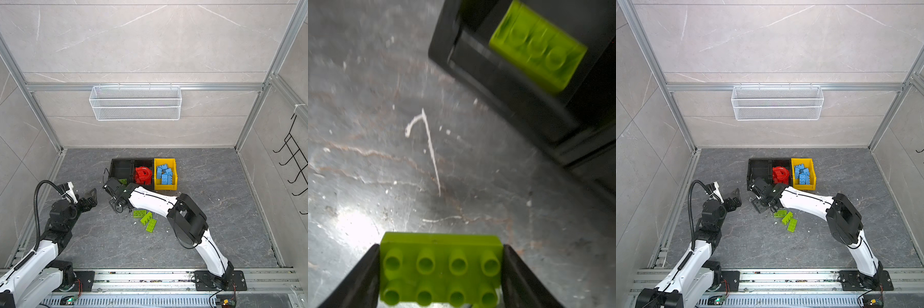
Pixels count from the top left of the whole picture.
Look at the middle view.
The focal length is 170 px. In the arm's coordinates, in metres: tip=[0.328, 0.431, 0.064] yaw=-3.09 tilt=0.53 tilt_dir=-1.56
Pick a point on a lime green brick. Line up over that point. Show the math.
Lime green brick: at (440, 266)
Going straight down, the gripper lands at: (439, 252)
Error right in the picture ≈ 0.000 m
Error up in the picture ≈ -0.002 m
Picture right, in the arm's axes = (cos(yaw), sin(yaw)) = (cos(-3.09), sin(-3.09)) = (-0.999, -0.052)
Picture up, in the arm's axes = (-sin(yaw), cos(yaw)) = (0.052, -0.999)
Move = error right × picture right + error up × picture up = 0.000 × (-0.999, -0.052) + (-0.002) × (0.052, -0.999) = (0.000, 0.002) m
Goal = tip + move = (0.328, 0.431) + (0.000, 0.002) = (0.328, 0.433) m
Distance to move = √(0.000² + 0.002²) = 0.002 m
Lined up to begin with (within 0.02 m)? 0.002 < 0.02, so yes
